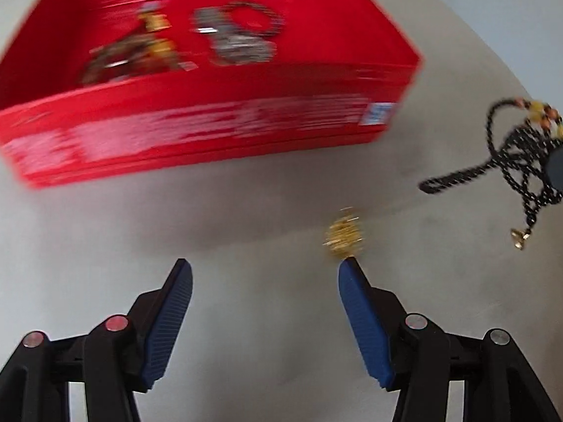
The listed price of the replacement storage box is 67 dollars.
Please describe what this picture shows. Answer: The picture shows a gripper with two dark fingers above a pale surface, on which there are a small gold-coloured trinket, a black beaded cord and a red box holding several ornaments.
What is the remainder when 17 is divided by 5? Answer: The remainder is 2.
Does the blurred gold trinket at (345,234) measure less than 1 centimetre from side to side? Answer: no
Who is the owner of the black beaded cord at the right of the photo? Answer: The photo does not show who owns the black beaded cord.
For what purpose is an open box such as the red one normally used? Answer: An open box of this kind is normally used to hold and store small items.
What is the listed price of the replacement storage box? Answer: The listed price of the replacement storage box is 67 dollars.
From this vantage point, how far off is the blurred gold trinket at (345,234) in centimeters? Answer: It's roughly 15.7 centimetres from the lens.
